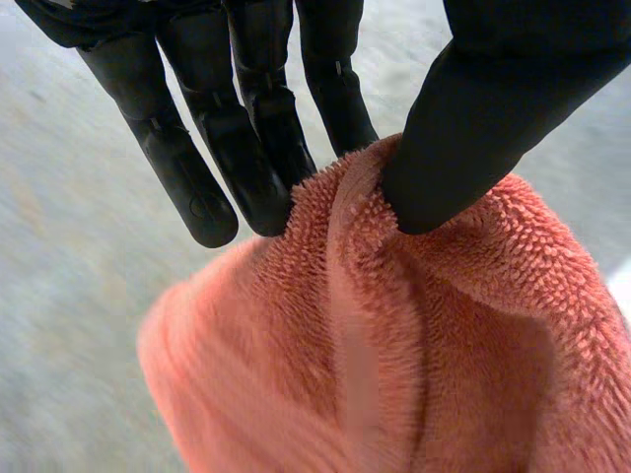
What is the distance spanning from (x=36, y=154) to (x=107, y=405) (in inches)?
14.05

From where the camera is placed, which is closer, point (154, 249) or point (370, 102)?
point (154, 249)

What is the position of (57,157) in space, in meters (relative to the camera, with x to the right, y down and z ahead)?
(-0.366, -0.117, 0.542)

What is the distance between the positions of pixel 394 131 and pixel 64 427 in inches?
26.56

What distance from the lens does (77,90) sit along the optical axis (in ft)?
1.879

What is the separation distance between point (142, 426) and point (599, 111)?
43.88 inches

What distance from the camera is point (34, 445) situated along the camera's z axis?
45.6cm

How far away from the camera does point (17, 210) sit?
0.511 meters

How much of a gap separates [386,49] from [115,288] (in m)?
0.653

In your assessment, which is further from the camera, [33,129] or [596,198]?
[596,198]

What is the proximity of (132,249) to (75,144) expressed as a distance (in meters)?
0.177

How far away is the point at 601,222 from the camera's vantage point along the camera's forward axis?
0.813 m

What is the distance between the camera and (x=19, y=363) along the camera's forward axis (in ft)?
1.547

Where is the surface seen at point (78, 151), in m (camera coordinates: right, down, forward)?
(-0.342, -0.128, 0.552)

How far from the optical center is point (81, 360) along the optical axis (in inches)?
19.31

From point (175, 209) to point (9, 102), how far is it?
27.1 cm

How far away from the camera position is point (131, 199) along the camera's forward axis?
21.90 inches

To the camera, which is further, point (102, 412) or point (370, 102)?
point (370, 102)

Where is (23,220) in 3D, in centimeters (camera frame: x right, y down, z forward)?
(-39.0, -2.6, 51.0)

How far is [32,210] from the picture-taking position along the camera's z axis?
51.6 cm

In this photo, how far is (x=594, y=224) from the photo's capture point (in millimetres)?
805
